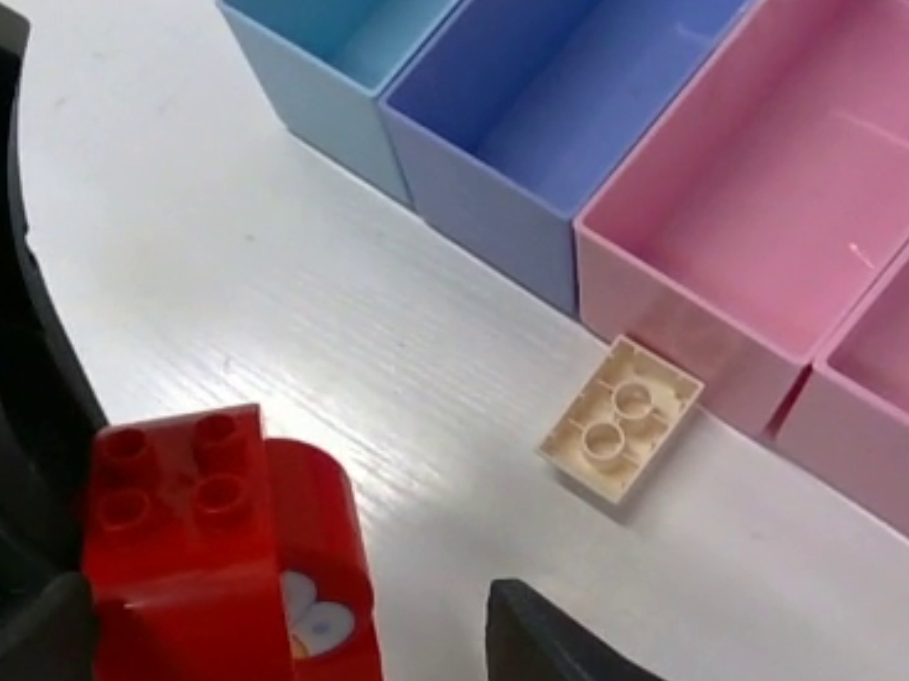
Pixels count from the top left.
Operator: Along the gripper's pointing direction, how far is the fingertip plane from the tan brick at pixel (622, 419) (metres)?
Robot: 0.131
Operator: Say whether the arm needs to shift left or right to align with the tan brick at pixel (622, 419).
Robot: right
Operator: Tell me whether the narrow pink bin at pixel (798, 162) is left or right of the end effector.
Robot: right
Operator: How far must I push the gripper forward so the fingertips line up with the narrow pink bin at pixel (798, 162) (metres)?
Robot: 0.215
